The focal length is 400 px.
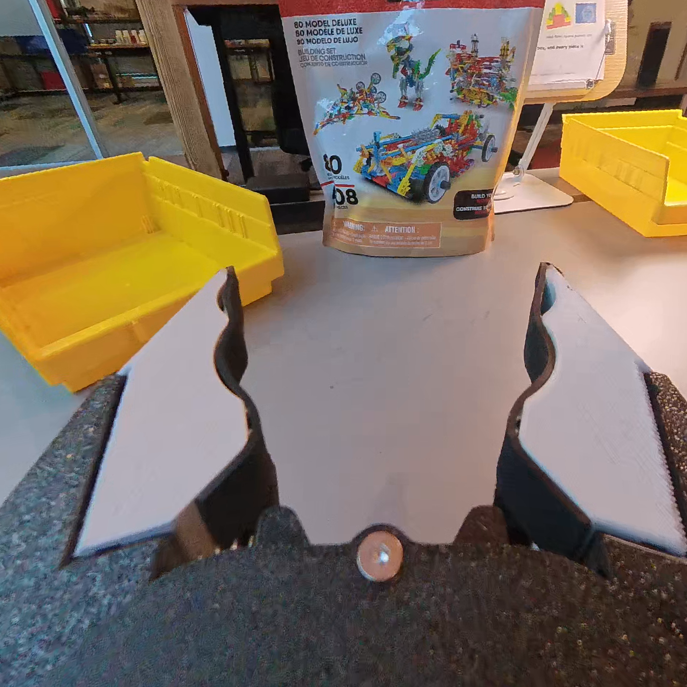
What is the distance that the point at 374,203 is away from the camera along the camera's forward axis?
436mm

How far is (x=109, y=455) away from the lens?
0.077 m

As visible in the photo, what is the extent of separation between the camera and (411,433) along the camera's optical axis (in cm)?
27.8

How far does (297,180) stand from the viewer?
0.643m

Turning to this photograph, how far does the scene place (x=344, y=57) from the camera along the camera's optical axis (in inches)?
14.27

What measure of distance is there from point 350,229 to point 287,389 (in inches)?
9.18

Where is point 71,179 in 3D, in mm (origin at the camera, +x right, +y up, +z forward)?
(-317, 199, 495)

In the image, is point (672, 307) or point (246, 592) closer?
point (246, 592)

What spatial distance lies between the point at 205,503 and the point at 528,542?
0.205 metres

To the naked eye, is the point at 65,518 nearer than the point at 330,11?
Yes

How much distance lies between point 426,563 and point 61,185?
59.4cm

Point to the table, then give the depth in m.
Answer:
(379, 370), 0.327 m

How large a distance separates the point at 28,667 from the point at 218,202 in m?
0.436

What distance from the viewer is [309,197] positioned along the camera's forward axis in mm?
654

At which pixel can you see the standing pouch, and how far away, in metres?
(410, 64), 0.357 metres

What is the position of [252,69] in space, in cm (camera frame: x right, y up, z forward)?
(-107.0, 334.9, 464.5)

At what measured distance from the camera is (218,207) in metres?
0.434

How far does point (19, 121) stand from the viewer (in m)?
5.147
